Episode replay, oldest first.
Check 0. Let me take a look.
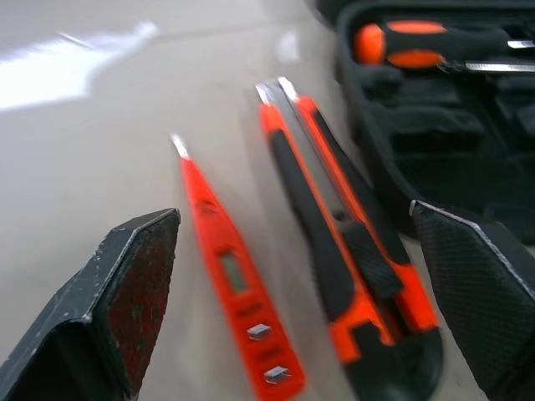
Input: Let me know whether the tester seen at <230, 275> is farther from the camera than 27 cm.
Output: No.
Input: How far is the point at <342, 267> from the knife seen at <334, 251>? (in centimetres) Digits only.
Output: 0.7
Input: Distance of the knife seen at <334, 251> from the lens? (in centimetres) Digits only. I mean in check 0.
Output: 12.1
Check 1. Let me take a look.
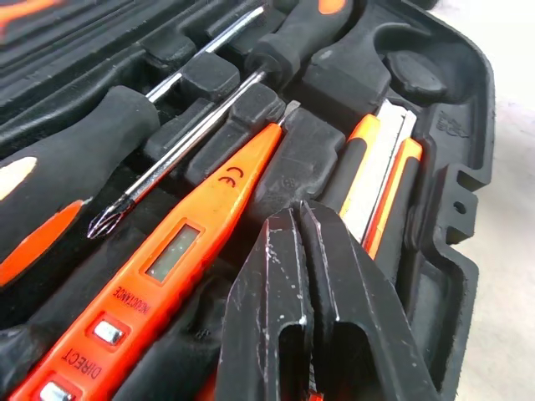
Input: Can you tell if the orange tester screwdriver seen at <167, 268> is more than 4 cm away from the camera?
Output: Yes.
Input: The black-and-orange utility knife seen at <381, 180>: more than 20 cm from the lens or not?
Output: No.
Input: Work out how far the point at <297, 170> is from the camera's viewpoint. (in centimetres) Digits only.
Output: 10.7
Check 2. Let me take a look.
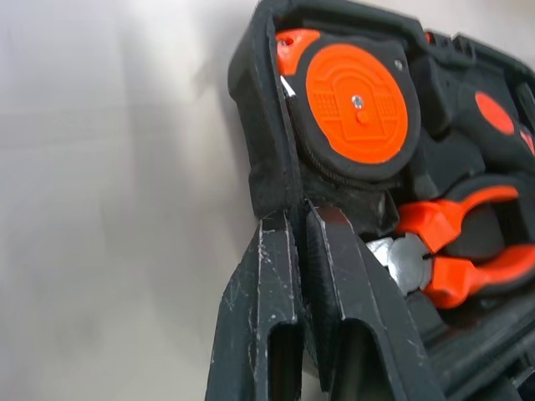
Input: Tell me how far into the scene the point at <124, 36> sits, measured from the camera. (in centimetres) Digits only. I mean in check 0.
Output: 19.7
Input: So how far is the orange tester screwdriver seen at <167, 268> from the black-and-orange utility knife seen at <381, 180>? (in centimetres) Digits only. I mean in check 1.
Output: 8.0
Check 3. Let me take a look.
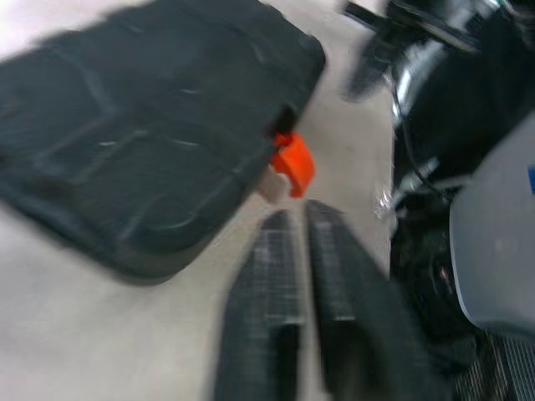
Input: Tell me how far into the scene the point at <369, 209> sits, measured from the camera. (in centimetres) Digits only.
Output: 28.1
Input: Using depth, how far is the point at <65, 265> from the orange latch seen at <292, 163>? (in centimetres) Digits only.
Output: 13.9
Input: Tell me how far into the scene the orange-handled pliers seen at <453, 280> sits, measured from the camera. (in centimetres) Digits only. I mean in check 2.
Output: 12.2
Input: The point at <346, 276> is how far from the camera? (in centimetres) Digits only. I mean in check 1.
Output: 6.2
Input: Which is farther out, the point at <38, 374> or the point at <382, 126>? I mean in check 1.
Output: point at <382, 126>
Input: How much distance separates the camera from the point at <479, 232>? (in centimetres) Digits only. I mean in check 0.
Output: 6.9
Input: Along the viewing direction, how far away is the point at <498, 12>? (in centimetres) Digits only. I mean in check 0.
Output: 18.8
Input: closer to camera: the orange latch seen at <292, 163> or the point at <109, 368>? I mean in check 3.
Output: point at <109, 368>
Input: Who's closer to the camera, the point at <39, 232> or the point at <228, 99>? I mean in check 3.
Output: point at <39, 232>
